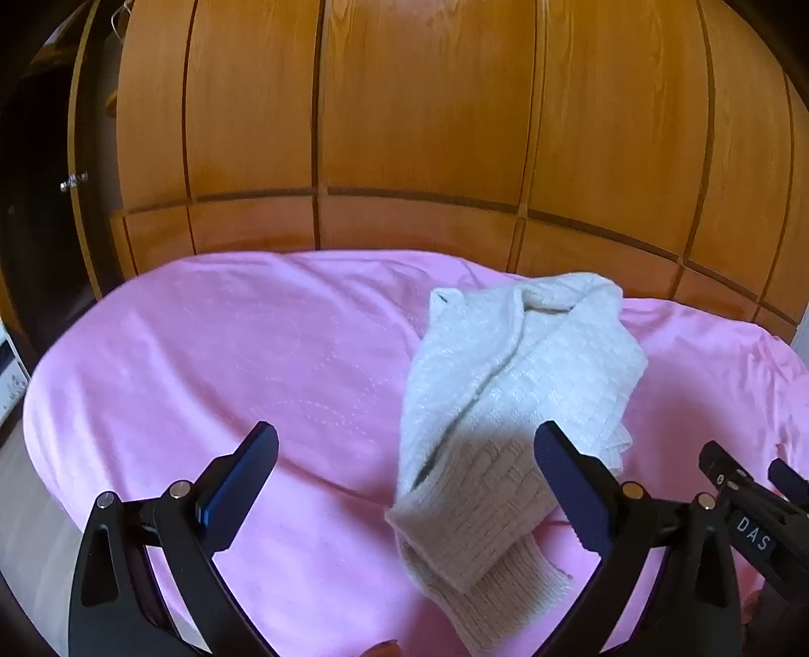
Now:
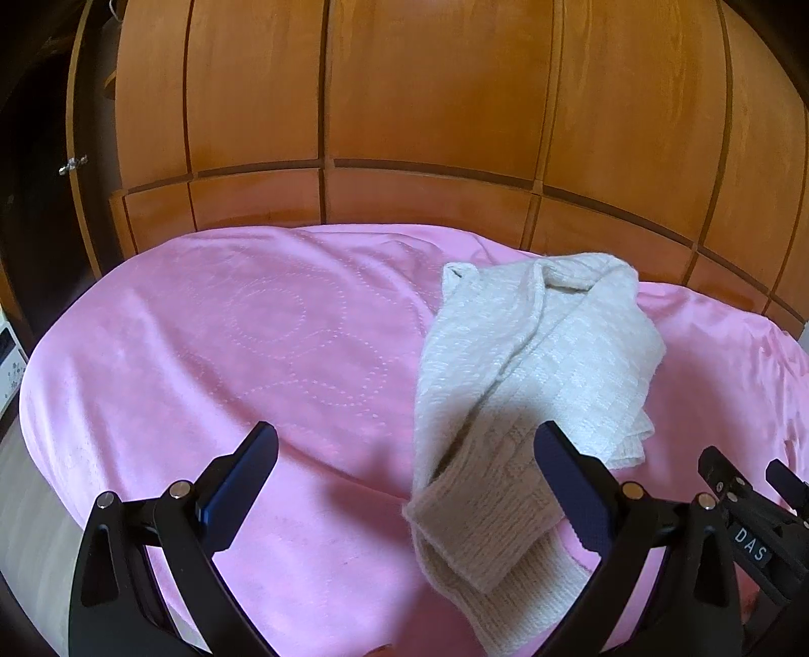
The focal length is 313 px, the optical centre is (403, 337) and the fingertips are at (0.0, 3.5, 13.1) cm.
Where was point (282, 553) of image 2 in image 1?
[279, 555]
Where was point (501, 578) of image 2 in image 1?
[478, 579]
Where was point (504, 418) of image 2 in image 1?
[480, 434]
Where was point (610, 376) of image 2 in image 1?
[588, 392]
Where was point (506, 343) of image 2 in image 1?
[485, 365]
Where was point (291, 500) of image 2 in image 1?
[287, 508]
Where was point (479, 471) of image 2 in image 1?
[456, 481]
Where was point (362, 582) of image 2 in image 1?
[352, 583]
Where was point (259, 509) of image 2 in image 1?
[257, 516]
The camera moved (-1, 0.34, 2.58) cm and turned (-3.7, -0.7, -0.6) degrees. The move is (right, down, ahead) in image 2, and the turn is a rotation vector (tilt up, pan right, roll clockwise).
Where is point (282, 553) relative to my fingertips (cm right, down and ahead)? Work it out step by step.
Match in image 1: (279, 555)
Lens distortion: too large to triangulate
Estimated depth ≈ 17.5 cm
Right of the camera ≈ -8.7 cm
Down from the camera ≈ 15.7 cm
Offset = (right, down, depth) - fingertips = (-8.7, 15.7, 17.5) - (0.0, 3.5, 13.1) = (-8.7, 12.2, 4.4) cm
Between the fingers? no
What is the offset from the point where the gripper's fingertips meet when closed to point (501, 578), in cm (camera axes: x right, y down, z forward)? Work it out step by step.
Match in image 1: (478, 579)
Lens distortion: too large to triangulate
Estimated depth ≈ 14.0 cm
Right of the camera ≈ 6.0 cm
Down from the camera ≈ 14.6 cm
Offset = (right, down, depth) - fingertips = (6.0, 14.6, 14.0) - (0.0, 3.5, 13.1) = (6.0, 11.1, 0.9) cm
Between the fingers? no
